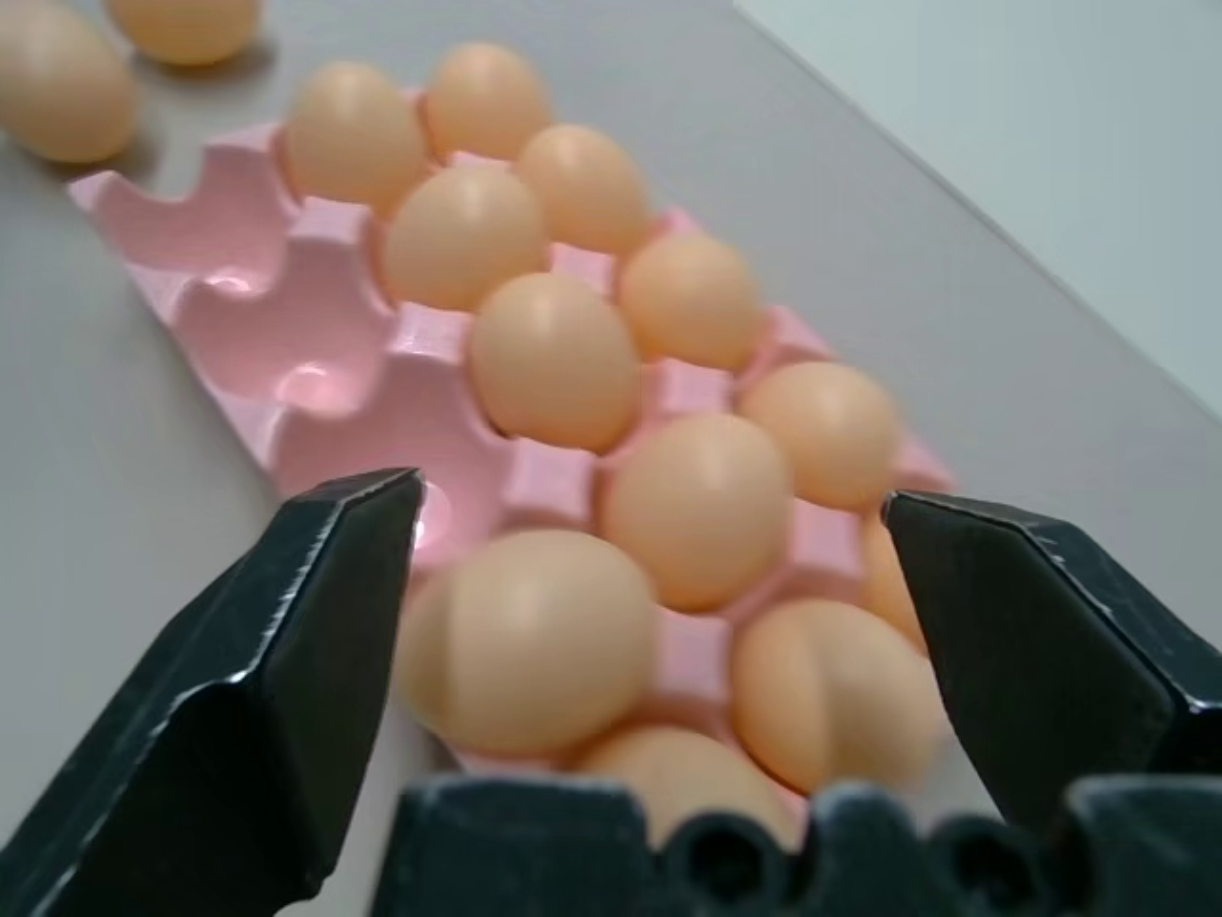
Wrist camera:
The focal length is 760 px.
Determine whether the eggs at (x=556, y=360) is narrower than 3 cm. no
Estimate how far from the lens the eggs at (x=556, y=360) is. Roughly 16.5 cm from the viewpoint.
